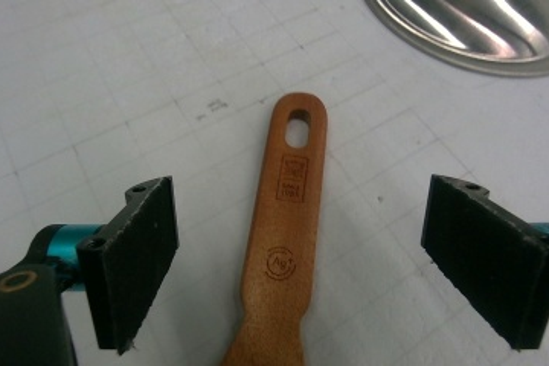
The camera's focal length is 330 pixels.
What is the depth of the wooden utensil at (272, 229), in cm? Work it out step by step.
True size ≈ 2.4 cm
Endpoints: (250, 227), (315, 235)
Size in the image = √((315 - 250)² + (235 - 227)²) = 65 px
Distance from the camera = focal length × true size / size in the image = 330 × 2.4 / 65 = 12.2 cm
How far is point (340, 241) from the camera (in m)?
0.129
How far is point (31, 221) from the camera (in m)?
0.128
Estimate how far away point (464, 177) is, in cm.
14.3
